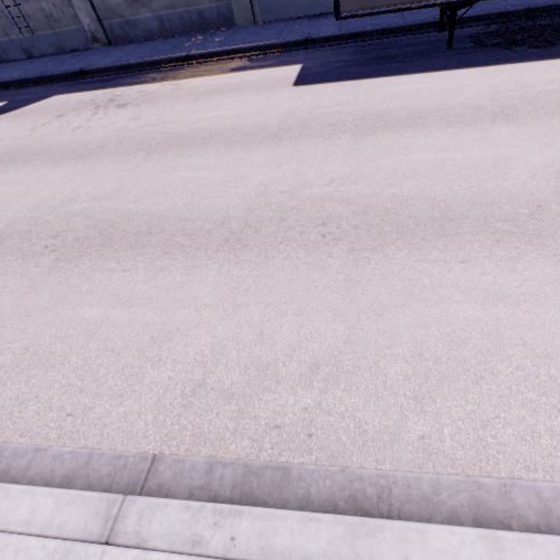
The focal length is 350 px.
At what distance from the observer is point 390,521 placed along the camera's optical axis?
260 centimetres

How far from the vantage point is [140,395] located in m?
4.12

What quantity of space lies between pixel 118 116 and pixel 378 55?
8.60 metres

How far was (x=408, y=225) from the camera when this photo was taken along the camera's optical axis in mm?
5215

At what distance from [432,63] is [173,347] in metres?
10.7

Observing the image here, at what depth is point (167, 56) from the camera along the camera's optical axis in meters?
14.9

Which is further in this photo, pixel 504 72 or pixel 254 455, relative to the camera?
pixel 504 72

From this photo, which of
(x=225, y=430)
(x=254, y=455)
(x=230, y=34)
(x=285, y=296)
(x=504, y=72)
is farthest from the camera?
(x=230, y=34)

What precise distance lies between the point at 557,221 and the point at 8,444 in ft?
23.7

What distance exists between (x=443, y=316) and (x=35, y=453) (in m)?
4.56

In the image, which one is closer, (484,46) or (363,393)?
(363,393)

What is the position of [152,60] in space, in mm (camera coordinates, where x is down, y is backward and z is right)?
(-9252, -14981, -5271)

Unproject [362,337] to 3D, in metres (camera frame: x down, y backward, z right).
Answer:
(0.66, -4.05, 0.97)

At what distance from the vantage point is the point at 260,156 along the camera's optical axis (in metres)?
7.69

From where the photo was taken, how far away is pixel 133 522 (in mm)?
2977

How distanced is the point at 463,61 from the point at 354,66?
10.6ft

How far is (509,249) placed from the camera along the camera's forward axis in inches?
178

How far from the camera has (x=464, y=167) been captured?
600 cm

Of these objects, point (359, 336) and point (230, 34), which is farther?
point (230, 34)

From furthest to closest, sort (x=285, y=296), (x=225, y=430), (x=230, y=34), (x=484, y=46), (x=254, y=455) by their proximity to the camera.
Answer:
1. (x=230, y=34)
2. (x=484, y=46)
3. (x=285, y=296)
4. (x=225, y=430)
5. (x=254, y=455)

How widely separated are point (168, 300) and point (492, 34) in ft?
43.5

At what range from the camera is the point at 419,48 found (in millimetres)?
11137

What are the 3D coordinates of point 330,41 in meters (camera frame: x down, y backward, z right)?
(-9.24, -13.26, 2.01)
